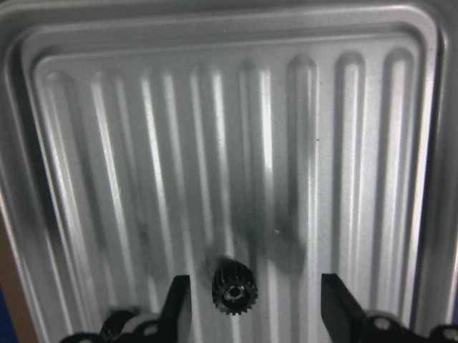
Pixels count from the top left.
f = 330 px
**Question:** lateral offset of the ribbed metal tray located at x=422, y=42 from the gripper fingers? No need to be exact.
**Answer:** It's 7 cm to the right.

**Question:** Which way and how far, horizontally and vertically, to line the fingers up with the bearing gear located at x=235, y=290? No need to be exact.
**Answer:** That's 1 cm to the left and 0 cm up.

